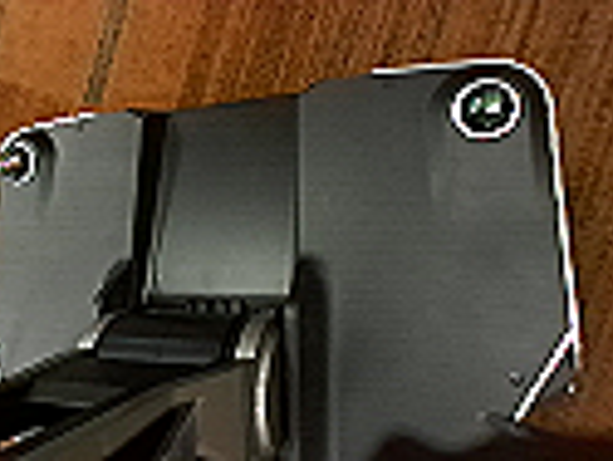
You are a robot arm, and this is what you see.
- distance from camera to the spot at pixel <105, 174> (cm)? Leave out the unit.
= 49.2
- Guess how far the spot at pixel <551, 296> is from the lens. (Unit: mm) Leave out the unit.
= 380
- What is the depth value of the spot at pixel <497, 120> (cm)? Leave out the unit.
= 40.1
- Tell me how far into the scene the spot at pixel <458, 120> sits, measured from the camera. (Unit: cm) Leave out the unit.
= 40.8
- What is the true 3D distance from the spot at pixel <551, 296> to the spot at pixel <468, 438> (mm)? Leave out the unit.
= 137
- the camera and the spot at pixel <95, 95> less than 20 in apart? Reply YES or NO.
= NO
